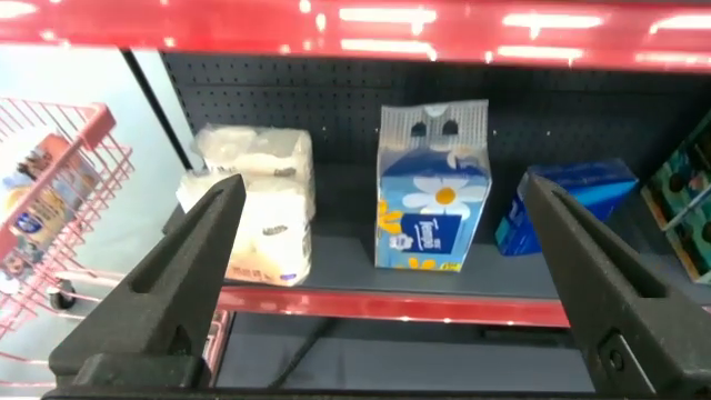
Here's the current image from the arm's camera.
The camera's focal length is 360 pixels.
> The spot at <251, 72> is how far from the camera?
The depth is 60.9 centimeters.
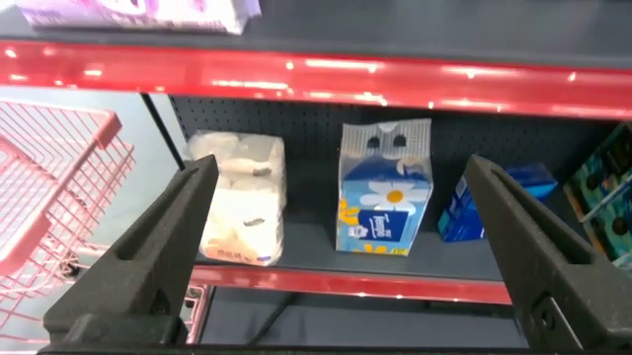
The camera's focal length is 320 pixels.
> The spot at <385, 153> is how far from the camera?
The depth is 48.8 centimeters.
